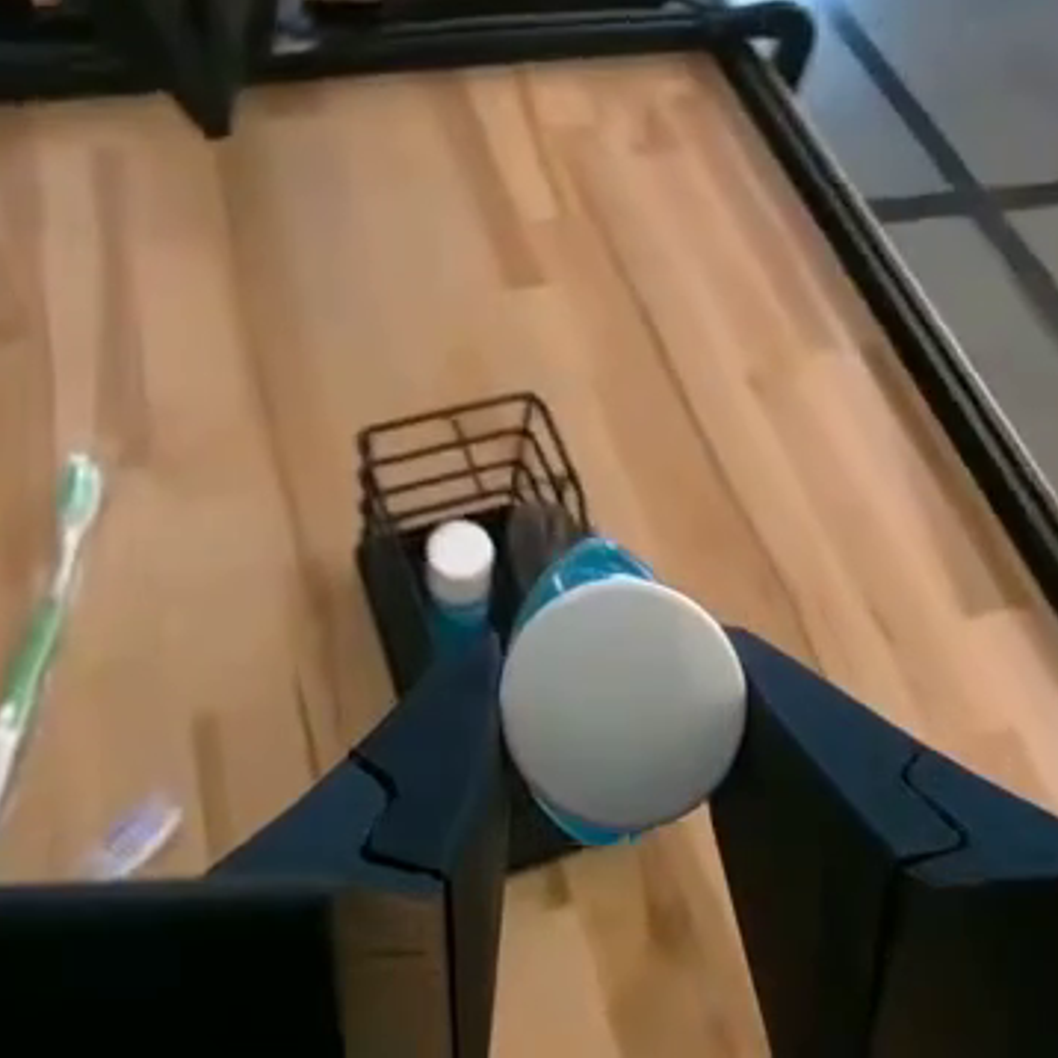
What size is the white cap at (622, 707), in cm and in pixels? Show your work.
Actual size ≈ 2.3 cm
Opposite edges: (622, 577), (622, 828)
Apparent size = 828 − 577 = 251 px
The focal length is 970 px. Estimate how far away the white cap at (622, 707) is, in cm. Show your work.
Distance from the camera = focal length × actual size / apparent size = 970 × 2.3 / 251 = 8.9 cm
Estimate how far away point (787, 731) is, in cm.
7.9
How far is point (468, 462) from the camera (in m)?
0.471
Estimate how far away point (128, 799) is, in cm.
37.2
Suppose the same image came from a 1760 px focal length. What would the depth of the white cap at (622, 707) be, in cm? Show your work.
Distance from the camera = focal length × actual size / apparent size = 1760 × 2.3 / 251 = 16.1 cm
